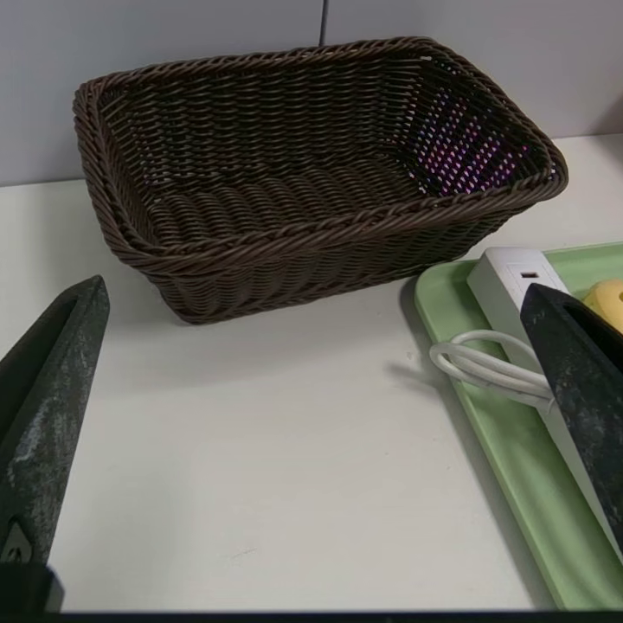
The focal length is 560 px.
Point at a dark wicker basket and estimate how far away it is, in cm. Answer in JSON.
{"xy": [303, 171], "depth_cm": 48.4}
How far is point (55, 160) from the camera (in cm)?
46.9
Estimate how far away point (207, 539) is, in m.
0.294
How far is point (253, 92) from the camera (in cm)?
43.1
